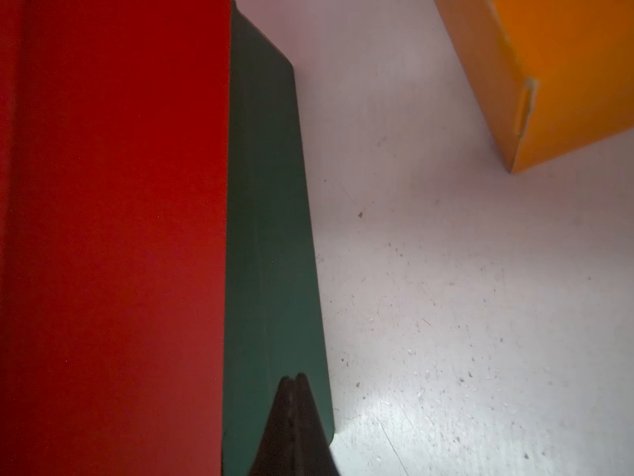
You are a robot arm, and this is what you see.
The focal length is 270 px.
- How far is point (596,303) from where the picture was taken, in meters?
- 0.153 meters
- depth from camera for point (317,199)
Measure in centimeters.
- 24.9 centimeters
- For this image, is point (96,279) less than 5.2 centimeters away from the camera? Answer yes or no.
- No
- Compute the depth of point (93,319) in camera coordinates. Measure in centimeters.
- 7.2 centimeters
